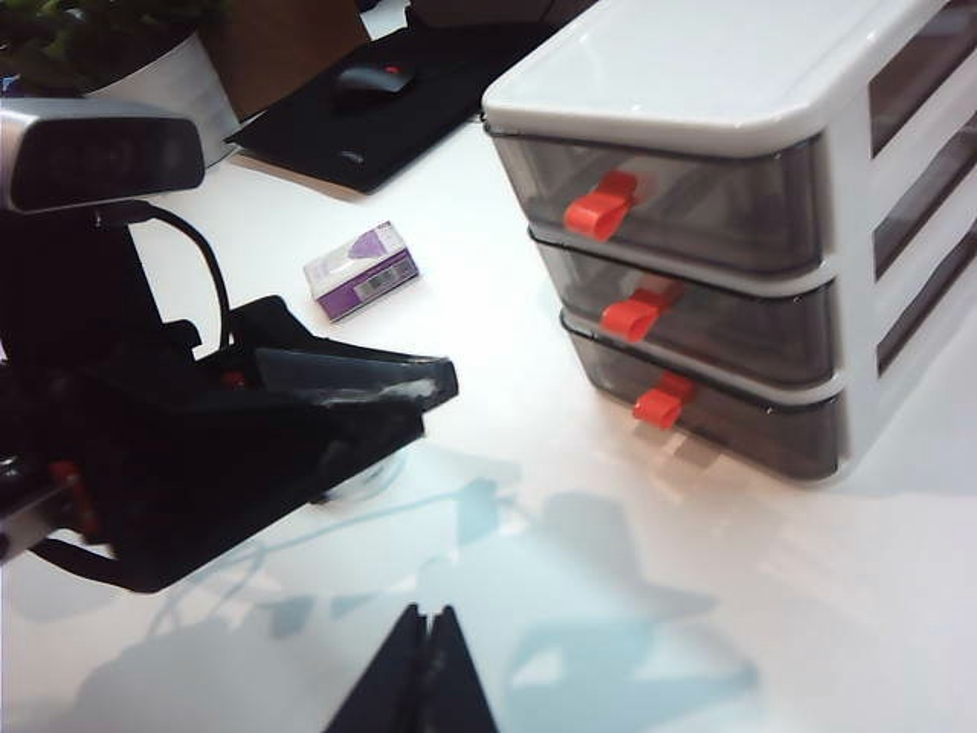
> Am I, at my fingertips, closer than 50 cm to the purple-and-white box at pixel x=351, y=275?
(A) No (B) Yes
(B) Yes
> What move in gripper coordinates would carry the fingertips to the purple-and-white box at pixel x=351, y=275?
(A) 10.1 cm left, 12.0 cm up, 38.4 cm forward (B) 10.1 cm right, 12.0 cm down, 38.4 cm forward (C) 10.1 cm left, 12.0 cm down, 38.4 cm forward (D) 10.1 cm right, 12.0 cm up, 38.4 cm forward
(C) 10.1 cm left, 12.0 cm down, 38.4 cm forward
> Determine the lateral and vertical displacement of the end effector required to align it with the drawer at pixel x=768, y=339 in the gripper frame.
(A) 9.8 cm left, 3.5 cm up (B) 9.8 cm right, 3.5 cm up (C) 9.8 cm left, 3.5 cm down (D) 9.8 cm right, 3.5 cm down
(D) 9.8 cm right, 3.5 cm down
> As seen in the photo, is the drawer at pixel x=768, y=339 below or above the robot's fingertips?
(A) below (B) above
(B) above
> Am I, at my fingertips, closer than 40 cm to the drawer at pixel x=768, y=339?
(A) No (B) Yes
(B) Yes
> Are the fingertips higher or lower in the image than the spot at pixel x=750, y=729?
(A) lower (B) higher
(B) higher
